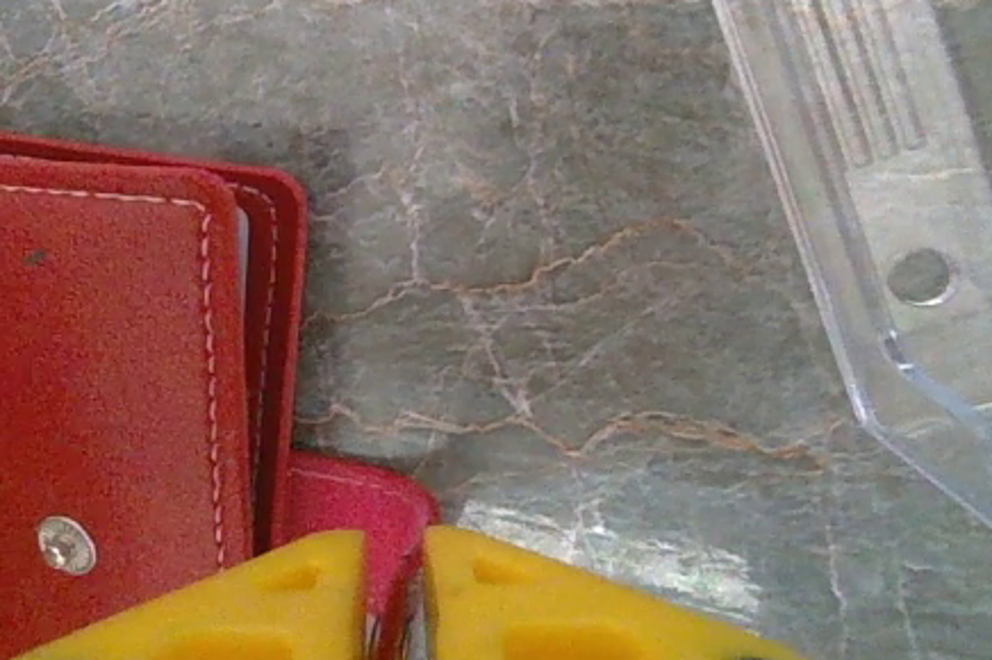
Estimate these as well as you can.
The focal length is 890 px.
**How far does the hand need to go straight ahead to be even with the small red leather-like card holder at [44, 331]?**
Roughly 26 mm.

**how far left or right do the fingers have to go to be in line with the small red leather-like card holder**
43 mm to the left.

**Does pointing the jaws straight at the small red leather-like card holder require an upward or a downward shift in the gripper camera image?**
Up.

